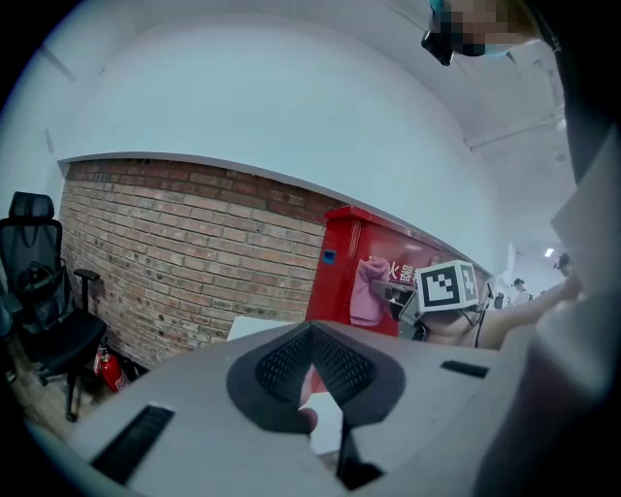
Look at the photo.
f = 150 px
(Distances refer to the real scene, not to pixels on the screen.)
**I'd like to know the distance between the spot at <226, 172> and the spot at <349, 125>. Reply in plain English.**
Somewhere around 25.4 in.

**The spot at <423, 220> and the spot at <335, 184>: which is further from the camera? Reply in plain English.**
I'd go with the spot at <423, 220>.

**Camera distance of the spot at <246, 158>? Reply in plain English.**
The camera is 19.6 in from the spot at <246, 158>.

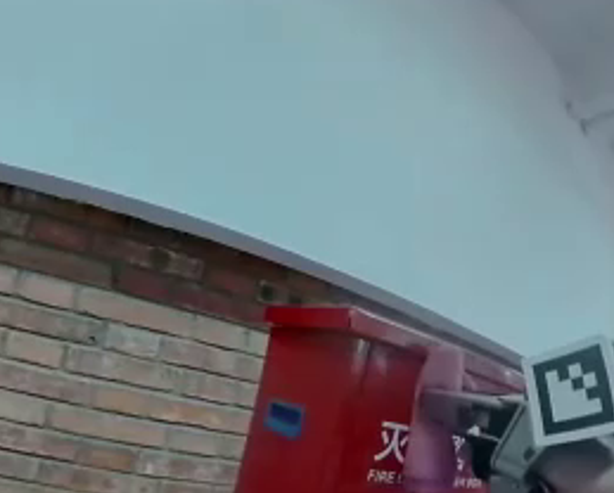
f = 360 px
**I'd like to know the distance between the spot at <200, 306> and the spot at <254, 370>. Reply in plain English.**
Somewhere around 7.4 in.

**The spot at <193, 283> and the spot at <81, 359>: which is further from the camera? Reply in plain English.**
I'd go with the spot at <193, 283>.

**Camera distance of the spot at <254, 370>? Reply in plain English.**
The camera is 29.3 in from the spot at <254, 370>.

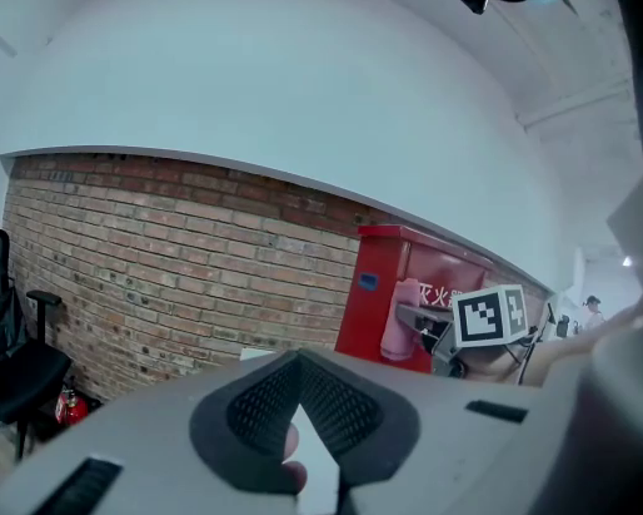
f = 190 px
**I'd like to know the distance between the spot at <392, 300> and the spot at <188, 228>. Reply in plain English.**
Somewhere around 28.5 in.

**The spot at <188, 228> and the spot at <239, 133>: which is further from the camera? Reply in plain English.**
I'd go with the spot at <188, 228>.

**Camera distance of the spot at <138, 268>? Reply in plain English.**
The camera is 22.0 in from the spot at <138, 268>.

